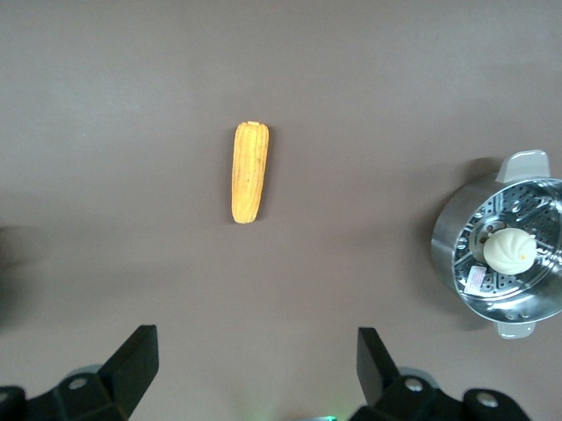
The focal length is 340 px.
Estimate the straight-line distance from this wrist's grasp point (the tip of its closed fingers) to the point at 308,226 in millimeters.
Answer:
416

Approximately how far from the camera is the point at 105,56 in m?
0.501

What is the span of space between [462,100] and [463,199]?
0.510ft

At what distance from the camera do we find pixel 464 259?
0.593 m

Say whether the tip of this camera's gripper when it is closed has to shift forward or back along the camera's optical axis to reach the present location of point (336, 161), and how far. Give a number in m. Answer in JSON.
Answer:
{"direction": "forward", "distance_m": 0.385}

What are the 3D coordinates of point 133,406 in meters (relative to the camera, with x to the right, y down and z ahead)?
(-0.055, 0.072, 0.124)

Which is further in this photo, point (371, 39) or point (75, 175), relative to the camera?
point (75, 175)

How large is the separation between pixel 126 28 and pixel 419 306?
664 millimetres

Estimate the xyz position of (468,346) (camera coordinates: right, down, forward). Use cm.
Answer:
(35.3, 25.6, 64.2)

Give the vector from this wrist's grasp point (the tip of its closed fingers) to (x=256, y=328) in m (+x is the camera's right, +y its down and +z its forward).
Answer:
(-0.038, 0.155, 0.459)

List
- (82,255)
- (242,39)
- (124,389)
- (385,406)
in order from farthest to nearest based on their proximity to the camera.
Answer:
(82,255), (242,39), (124,389), (385,406)

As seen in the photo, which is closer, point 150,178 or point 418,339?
point 150,178

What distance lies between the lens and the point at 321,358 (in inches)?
25.29

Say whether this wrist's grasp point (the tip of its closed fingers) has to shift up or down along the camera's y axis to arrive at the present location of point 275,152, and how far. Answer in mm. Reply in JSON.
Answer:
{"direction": "up", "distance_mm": 155}

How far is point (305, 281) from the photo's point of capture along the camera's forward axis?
1.970ft

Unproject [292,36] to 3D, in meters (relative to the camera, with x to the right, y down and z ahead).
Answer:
(0.014, -0.260, 0.500)

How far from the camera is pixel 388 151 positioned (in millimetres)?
546

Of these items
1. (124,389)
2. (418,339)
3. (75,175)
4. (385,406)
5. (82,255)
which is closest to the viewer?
(385,406)

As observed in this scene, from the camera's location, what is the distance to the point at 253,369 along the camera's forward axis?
2.118ft

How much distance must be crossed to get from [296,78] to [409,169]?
233 mm

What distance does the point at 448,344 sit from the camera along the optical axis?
0.641m

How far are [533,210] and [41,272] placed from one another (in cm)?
84.5

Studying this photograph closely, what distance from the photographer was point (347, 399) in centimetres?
66.8

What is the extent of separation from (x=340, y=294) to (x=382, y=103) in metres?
0.330

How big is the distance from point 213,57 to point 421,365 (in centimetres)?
66.1

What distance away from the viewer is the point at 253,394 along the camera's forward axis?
0.660 m

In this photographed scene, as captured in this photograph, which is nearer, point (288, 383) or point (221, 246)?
point (221, 246)
